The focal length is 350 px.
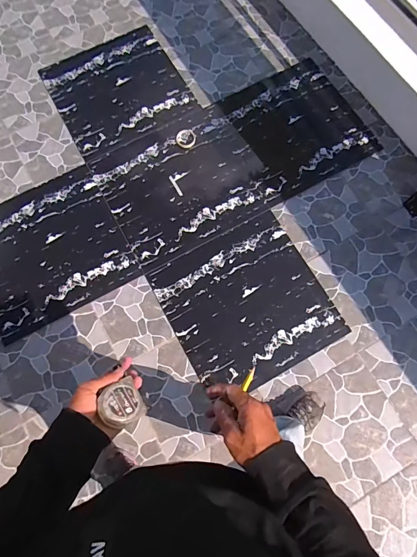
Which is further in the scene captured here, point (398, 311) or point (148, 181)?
point (148, 181)

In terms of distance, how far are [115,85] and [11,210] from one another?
75.4 centimetres

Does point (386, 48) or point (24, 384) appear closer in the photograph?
point (24, 384)

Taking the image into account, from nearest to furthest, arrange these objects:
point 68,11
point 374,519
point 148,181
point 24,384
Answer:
point 374,519 < point 24,384 < point 148,181 < point 68,11

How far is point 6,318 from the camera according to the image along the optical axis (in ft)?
4.57

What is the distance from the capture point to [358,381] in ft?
4.29

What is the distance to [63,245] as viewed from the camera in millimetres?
1451

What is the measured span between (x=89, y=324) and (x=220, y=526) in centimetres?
114.0

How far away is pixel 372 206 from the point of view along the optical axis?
1.50 m

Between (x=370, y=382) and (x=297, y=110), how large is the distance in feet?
3.96

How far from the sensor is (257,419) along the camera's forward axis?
442 mm

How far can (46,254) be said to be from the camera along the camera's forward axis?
1441 millimetres

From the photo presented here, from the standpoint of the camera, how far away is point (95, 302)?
1.41m

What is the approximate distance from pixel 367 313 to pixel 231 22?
155.2cm

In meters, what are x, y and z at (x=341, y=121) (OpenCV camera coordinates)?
(0.606, -0.714, 1.615)

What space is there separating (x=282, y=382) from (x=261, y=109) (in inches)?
47.31

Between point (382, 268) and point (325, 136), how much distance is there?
2.107 ft

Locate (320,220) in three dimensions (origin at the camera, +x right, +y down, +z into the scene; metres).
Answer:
(0.472, -0.243, 1.498)

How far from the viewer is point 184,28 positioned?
1.76 metres

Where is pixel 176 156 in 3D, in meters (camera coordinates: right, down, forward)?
(-0.142, -0.543, 1.581)

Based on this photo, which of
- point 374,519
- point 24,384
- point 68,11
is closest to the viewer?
point 374,519

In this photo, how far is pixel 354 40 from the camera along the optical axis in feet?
5.50
